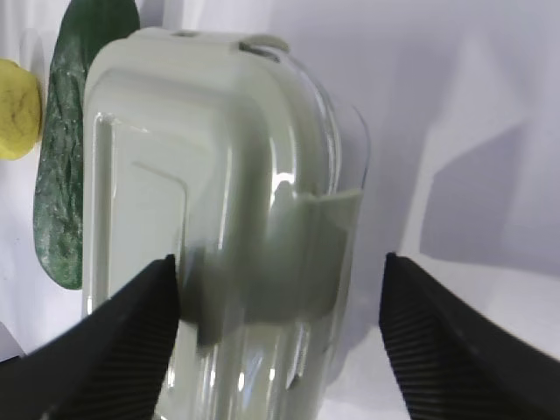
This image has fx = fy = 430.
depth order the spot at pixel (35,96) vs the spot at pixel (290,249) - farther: the spot at pixel (35,96)
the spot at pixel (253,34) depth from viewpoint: 17.2 cm
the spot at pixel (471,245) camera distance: 12.7 cm
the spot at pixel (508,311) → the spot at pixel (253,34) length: 13.2 cm
